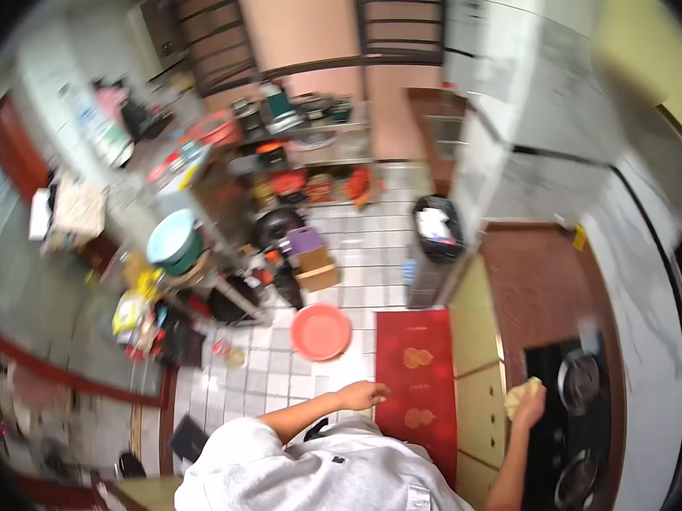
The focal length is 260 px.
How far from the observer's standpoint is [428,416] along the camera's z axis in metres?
1.162

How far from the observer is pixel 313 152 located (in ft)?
5.593

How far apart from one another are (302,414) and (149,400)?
1.532 m

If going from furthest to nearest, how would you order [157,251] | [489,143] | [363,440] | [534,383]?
[157,251] → [489,143] → [534,383] → [363,440]

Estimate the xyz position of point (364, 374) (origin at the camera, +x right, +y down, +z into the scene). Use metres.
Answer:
(0.139, 0.729, 1.484)

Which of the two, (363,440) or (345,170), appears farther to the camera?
(345,170)

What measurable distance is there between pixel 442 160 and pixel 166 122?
1.602 meters

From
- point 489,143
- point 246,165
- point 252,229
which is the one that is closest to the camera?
point 489,143

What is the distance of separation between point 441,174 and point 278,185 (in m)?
1.157

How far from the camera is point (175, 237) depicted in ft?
3.098

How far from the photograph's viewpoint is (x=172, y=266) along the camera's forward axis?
100.0cm

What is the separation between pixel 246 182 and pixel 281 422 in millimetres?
1715

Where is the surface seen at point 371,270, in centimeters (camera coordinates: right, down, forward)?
(21.0, 10.0, 177.5)

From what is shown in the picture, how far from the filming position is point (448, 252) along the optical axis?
1.005 meters

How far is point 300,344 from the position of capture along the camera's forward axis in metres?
1.396

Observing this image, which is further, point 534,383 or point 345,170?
point 345,170

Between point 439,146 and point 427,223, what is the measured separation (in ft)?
1.620

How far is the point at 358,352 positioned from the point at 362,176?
116.3 centimetres

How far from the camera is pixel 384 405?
4.120 ft

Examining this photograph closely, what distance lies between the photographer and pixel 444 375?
128.9cm

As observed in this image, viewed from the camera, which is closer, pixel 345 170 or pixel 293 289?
pixel 293 289

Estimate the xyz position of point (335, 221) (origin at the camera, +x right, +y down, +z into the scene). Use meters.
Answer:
(-0.040, -0.244, 1.869)

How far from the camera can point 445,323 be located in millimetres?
1397
